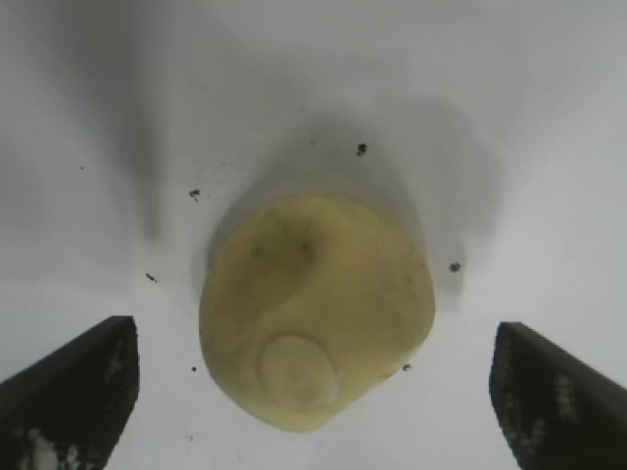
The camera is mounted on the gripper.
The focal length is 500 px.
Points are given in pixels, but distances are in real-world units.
The spot at (240,208) lies at a distance from the spot at (131,118) of about 38 mm.
The camera is separated from the spot at (131,118) by 138 mm.
From the viewpoint of this photo, the spot at (397,444) is 168 mm away.
The spot at (141,334) has a depth from the camera of 158 mm.
